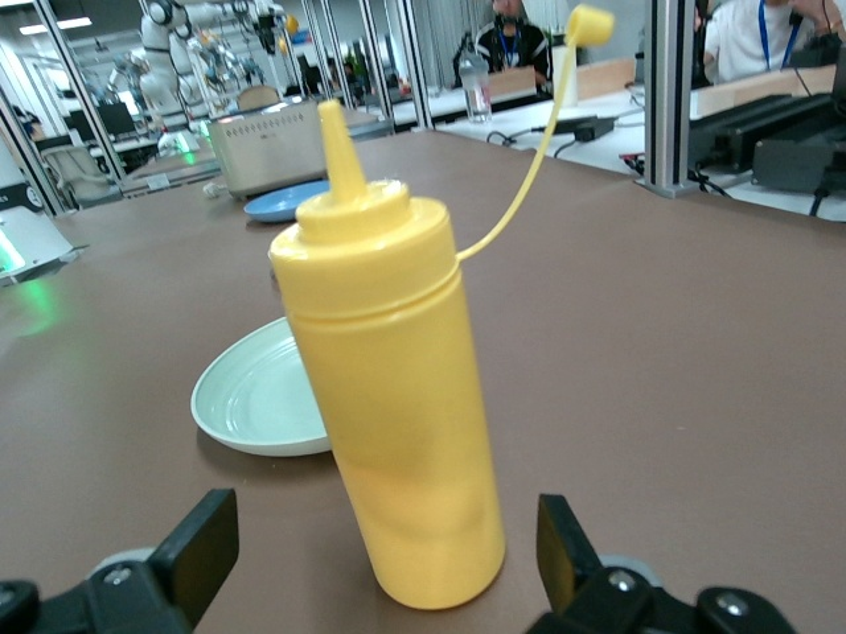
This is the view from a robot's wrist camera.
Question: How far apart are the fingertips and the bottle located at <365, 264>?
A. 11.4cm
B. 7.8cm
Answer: B. 7.8cm

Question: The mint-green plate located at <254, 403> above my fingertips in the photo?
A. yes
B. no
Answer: A. yes

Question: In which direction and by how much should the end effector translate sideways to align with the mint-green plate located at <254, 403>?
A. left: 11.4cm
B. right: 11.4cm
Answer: A. left: 11.4cm

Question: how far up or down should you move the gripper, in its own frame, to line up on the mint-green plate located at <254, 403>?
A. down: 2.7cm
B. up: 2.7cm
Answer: A. down: 2.7cm

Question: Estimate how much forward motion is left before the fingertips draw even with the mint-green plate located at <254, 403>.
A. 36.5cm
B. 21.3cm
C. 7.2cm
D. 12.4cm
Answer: B. 21.3cm

